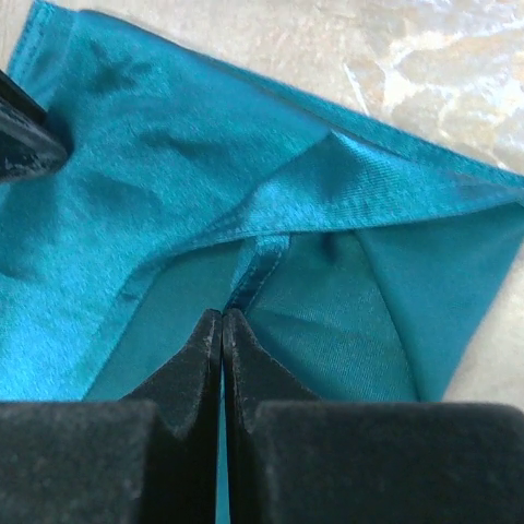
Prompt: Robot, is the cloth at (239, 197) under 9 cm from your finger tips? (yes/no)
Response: yes

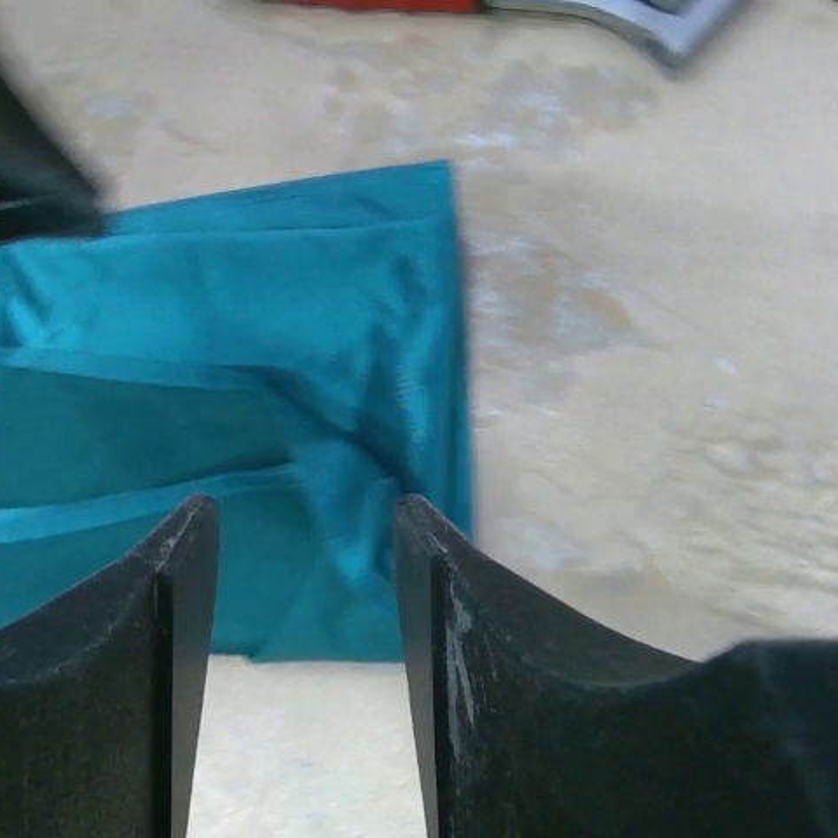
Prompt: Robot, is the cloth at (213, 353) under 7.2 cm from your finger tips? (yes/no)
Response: no

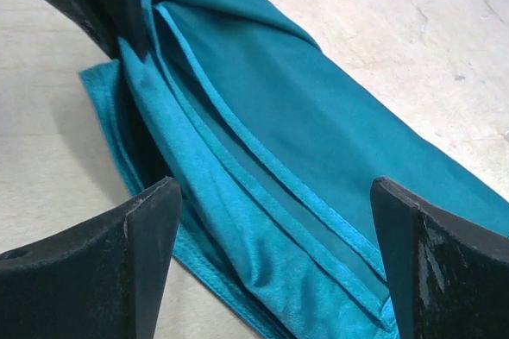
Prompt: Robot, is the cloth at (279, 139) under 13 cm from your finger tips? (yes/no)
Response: yes

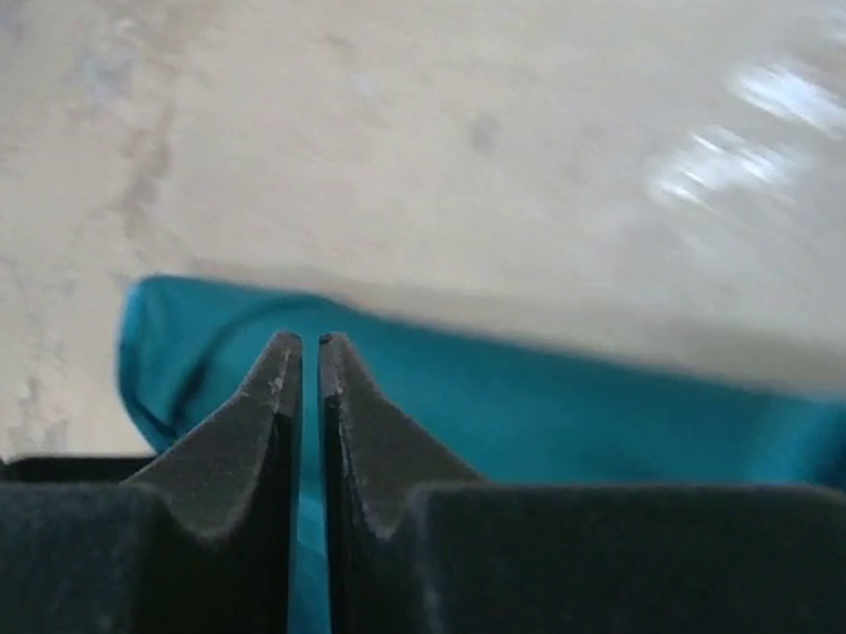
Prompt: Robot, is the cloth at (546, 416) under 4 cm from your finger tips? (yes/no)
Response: no

